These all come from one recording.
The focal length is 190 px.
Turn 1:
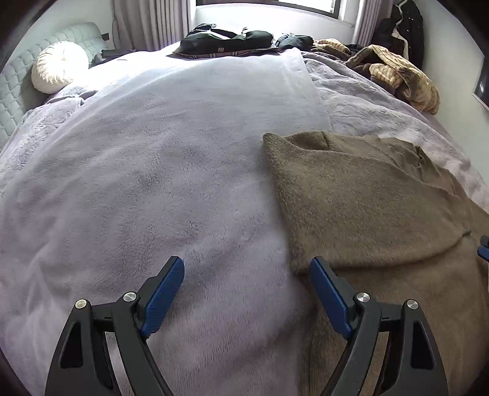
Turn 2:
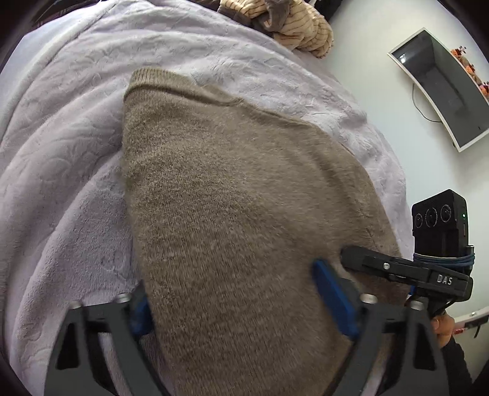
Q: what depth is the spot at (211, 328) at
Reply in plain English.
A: It's about 0.064 m away.
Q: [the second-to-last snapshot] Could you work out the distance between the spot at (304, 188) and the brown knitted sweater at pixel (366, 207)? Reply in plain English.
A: That's roughly 0.067 m.
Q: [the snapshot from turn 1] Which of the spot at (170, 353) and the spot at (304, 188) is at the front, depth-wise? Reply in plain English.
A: Pretty sure it's the spot at (170, 353).
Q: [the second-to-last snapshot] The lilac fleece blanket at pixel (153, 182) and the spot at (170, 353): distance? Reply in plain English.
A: Close to 0.142 m.
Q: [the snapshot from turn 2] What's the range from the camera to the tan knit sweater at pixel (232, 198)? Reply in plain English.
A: 0.086 m or so.
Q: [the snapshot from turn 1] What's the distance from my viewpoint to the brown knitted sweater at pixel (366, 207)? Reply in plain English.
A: Its depth is about 0.153 m.
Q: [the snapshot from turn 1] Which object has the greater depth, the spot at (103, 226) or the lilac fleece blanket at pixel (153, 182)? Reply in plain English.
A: The lilac fleece blanket at pixel (153, 182) is farther.
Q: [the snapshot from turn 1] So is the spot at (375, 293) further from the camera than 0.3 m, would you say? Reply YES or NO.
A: NO
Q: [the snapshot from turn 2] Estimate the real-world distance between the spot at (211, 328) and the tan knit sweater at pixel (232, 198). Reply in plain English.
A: Around 0.058 m.
